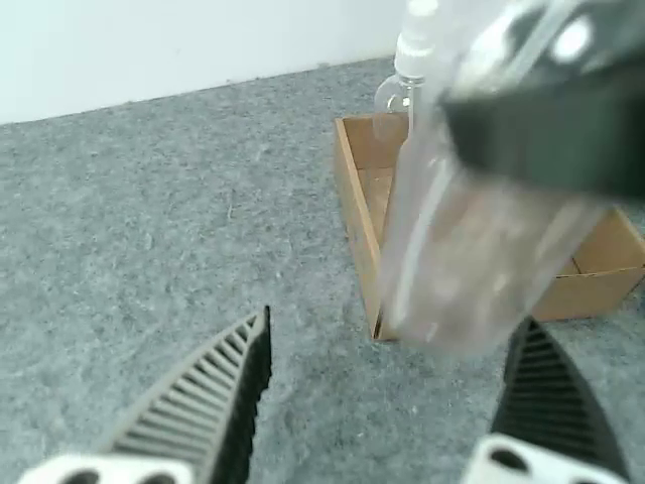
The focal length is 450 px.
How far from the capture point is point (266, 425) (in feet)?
0.871

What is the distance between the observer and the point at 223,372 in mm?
97

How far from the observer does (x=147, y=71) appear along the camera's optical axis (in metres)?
0.508

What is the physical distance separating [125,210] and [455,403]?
29.9cm

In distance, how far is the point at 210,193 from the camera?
1.303ft

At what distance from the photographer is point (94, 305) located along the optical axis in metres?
0.329

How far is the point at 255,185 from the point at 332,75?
0.193m

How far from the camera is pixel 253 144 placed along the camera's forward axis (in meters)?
0.440

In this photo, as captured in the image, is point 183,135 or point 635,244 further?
point 183,135

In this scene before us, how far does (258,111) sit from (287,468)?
35.0 cm

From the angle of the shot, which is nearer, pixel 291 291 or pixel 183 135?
pixel 291 291

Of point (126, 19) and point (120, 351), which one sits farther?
point (126, 19)

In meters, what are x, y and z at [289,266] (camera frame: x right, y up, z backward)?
(-0.024, -0.016, -0.342)

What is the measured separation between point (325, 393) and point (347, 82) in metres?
0.356

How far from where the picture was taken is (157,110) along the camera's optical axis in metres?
0.475

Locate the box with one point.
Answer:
(361, 201)

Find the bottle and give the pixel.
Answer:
[464, 242]

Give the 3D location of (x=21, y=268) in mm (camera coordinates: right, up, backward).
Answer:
(-231, -17, -352)

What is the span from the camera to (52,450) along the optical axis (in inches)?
10.20
